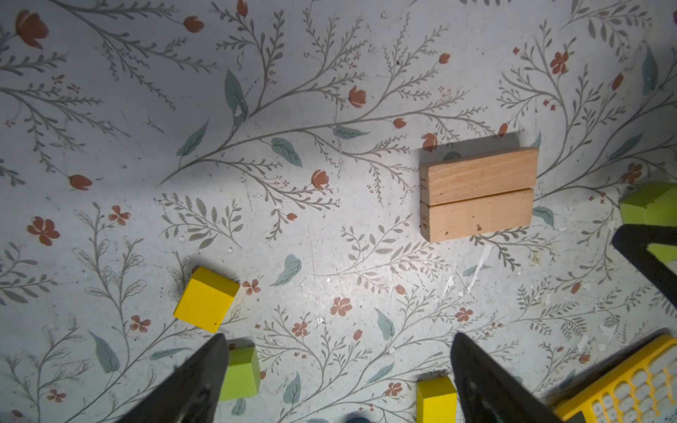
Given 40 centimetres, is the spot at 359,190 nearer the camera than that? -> yes
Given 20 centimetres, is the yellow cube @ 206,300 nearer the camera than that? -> yes
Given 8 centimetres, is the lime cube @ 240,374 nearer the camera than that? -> no
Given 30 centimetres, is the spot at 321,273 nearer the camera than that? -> yes
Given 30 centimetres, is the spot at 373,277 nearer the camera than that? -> yes
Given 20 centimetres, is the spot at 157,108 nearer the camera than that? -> yes
